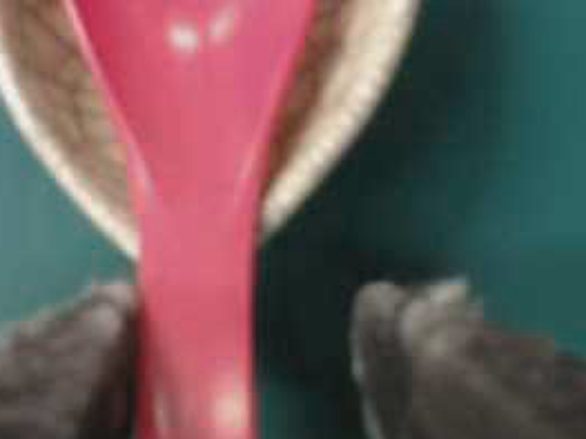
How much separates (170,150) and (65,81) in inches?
0.91

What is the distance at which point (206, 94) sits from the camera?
0.191m

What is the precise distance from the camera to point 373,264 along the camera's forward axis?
0.674 feet

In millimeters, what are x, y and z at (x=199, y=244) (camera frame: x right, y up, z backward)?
(-12, -3, -179)

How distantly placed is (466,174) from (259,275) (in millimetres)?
34

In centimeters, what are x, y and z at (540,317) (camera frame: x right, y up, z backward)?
(3.4, -1.4, -20.3)

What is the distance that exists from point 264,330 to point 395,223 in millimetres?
25

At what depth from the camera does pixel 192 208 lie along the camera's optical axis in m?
0.181

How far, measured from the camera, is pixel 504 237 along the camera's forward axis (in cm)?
20.8

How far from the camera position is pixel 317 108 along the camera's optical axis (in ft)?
0.640

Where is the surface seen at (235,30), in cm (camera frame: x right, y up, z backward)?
(-0.8, 2.5, -19.6)

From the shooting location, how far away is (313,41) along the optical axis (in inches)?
8.11

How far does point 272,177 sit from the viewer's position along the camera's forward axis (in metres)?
0.190

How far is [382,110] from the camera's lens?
8.53 inches

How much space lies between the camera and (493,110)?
218mm
